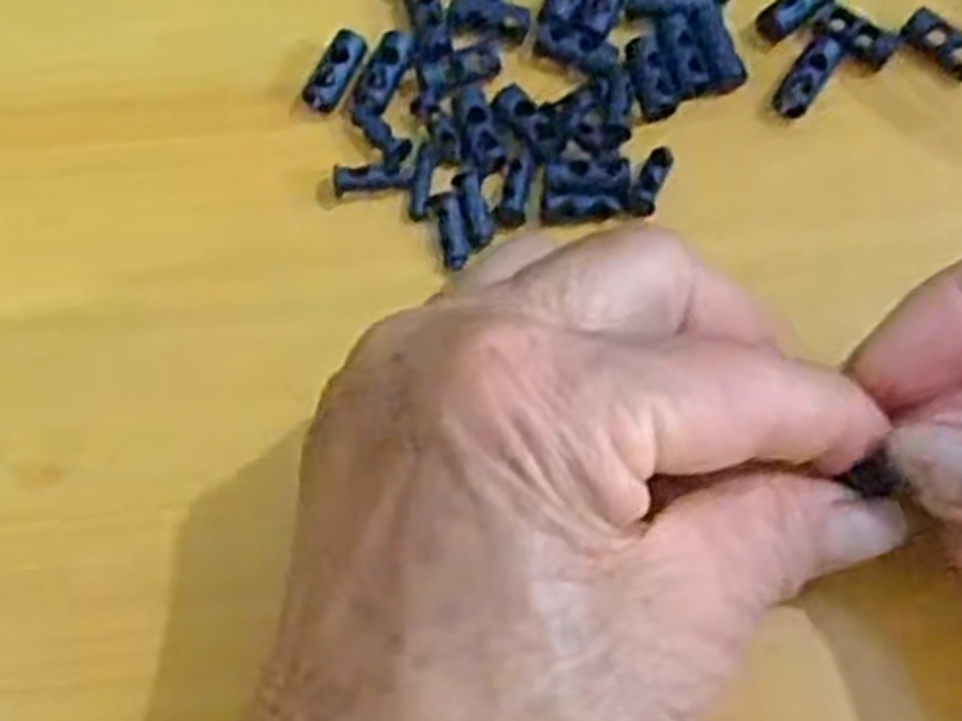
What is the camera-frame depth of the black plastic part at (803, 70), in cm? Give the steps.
Opposite edges: (835, 35), (779, 117)
Physical size across the view ≈ 2.2 cm
Size in pixels = √((835 - 779)² + (117 - 35)²) = 99 px
Focal length ≈ 1210 px
Distance from the camera = focal length · physical size / size in pixels = 1210 · 2.2 / 99 = 26.9 cm
